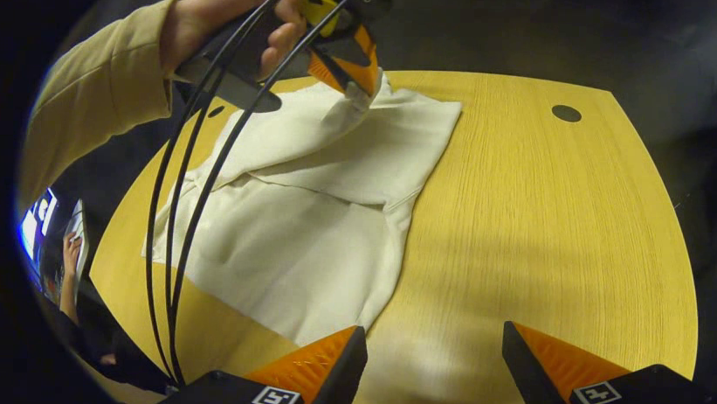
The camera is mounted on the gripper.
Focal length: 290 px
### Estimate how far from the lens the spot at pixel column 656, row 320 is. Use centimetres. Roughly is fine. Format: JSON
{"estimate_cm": 13}

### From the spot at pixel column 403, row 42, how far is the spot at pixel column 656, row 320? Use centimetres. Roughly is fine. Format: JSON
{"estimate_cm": 69}

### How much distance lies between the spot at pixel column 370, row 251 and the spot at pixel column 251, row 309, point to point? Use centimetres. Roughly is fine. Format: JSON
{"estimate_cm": 16}

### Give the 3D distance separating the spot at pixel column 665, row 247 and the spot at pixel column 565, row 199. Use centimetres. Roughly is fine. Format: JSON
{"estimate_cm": 16}

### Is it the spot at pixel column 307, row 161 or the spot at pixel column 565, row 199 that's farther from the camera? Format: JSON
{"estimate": "spot at pixel column 307, row 161"}

